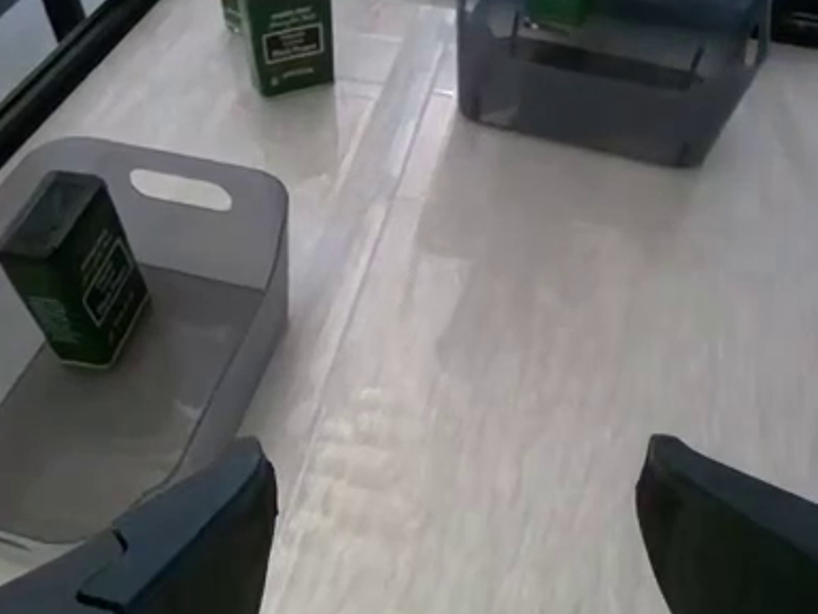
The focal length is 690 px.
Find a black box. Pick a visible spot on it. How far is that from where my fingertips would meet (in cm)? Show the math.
Where the fingertips would meet: pixel (453, 478), depth ≈ 11.0 cm
Black box: pixel (60, 251), depth ≈ 33.0 cm
Ahead = object depth − fingertip depth = 33.0 − 11.0 = 22.0 cm
Right of the fingertips ≈ -16.9 cm
Down from the fingertips ≈ -7.0 cm
Distance = √(ahead² + right² + down²) = √(22.0² + (-16.9)² + (-7.0)²) = 28.6 cm
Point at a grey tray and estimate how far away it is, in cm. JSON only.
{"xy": [9, 445], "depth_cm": 36.3}
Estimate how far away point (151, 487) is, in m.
0.348
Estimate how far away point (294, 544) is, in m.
0.331
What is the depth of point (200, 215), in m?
0.407
